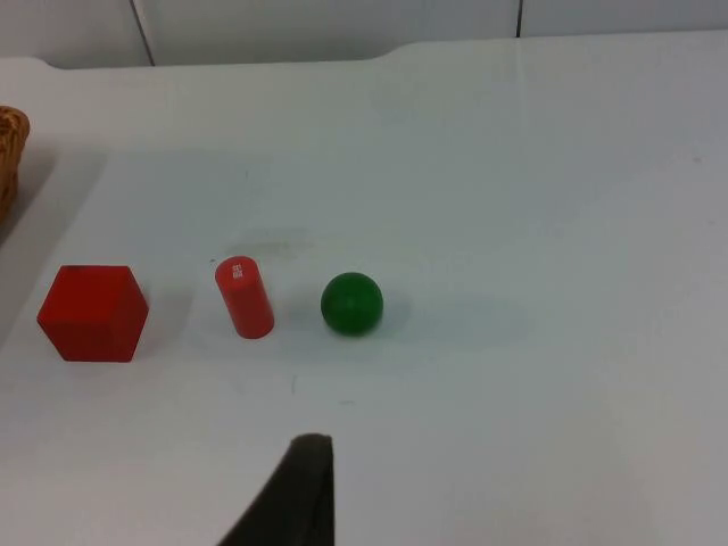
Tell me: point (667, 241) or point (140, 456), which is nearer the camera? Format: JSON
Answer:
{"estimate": "point (140, 456)"}
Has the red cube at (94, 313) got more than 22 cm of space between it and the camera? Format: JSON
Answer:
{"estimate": true}
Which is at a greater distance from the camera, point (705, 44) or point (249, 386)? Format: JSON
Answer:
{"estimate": "point (705, 44)"}
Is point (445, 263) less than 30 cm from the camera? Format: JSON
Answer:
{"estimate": false}
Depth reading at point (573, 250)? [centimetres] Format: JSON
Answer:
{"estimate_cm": 52.2}
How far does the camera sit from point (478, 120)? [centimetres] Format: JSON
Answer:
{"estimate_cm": 63.5}
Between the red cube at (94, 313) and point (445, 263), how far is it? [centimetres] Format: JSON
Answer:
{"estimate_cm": 25.0}
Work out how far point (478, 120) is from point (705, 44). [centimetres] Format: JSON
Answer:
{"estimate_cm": 25.2}
